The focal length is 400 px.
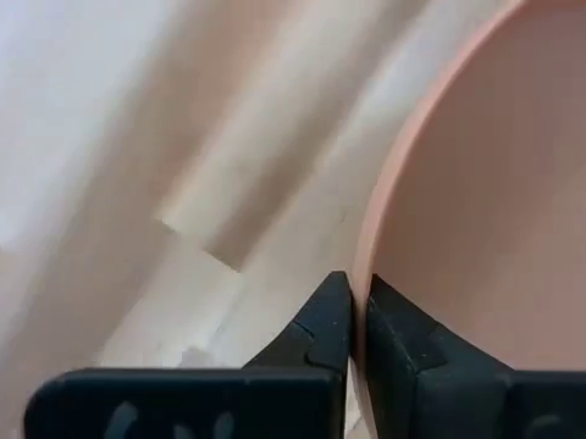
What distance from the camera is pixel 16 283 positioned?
179 millimetres

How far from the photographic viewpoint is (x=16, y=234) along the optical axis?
17.8 centimetres

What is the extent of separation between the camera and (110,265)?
181 mm

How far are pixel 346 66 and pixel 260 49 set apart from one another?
39 mm

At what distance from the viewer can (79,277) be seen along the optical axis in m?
0.180

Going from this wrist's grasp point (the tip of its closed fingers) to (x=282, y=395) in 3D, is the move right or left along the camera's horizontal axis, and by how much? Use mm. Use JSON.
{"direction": "left", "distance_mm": 19}

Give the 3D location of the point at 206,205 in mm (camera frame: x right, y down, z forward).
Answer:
(-38, -6, 181)

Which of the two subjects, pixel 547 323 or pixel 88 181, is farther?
pixel 88 181

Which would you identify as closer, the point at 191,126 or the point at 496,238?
the point at 496,238

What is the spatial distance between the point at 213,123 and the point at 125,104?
0.038 meters

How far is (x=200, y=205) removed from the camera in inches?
7.12

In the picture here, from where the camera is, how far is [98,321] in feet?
0.597

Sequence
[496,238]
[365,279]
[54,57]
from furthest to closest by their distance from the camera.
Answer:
[54,57] > [496,238] > [365,279]

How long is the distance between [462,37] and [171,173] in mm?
149

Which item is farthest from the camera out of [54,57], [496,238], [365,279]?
[54,57]

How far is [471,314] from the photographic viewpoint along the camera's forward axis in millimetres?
124

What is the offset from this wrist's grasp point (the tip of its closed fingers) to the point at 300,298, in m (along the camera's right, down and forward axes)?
(-0.014, 0.017, 0.078)

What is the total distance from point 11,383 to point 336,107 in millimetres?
190

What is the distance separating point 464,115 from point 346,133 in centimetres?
8.1

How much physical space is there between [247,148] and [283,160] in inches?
0.68

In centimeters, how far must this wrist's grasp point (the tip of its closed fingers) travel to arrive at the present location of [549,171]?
7.6

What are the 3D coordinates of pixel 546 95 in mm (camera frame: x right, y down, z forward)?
(76, -37, 113)

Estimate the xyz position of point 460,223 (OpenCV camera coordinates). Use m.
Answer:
(0.051, 0.001, 0.116)

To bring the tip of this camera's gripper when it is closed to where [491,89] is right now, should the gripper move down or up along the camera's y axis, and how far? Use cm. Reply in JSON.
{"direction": "up", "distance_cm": 5.6}

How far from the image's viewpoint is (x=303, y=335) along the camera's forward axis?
69mm

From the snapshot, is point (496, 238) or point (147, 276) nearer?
point (496, 238)

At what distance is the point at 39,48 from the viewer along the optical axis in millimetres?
173
